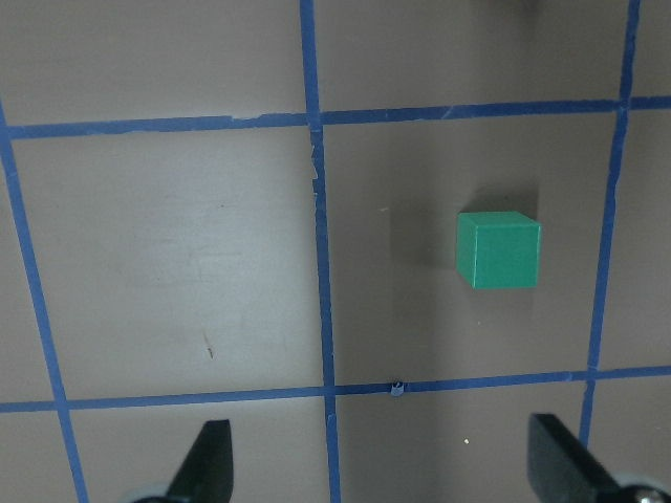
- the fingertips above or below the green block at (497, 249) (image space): below
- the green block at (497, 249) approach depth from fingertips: 21.1 centimeters
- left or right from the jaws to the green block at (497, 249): right
